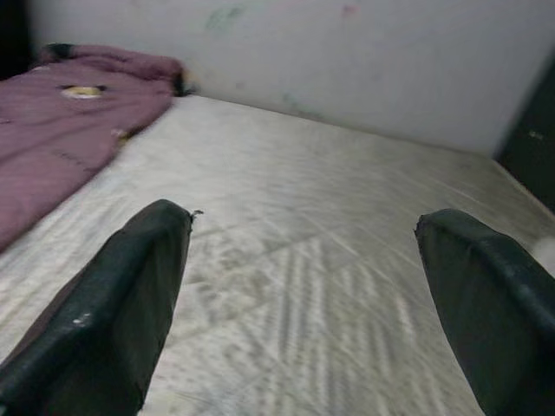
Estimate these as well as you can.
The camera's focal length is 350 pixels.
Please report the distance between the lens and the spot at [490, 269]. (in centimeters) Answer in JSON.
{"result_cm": 7.0}
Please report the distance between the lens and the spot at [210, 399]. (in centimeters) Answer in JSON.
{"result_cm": 41.5}
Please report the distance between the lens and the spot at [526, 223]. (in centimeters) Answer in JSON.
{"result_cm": 95.6}
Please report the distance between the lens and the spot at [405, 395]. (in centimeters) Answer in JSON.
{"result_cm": 46.4}
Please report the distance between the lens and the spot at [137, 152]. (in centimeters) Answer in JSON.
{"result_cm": 87.9}
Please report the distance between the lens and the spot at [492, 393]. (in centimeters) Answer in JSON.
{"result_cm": 7.2}
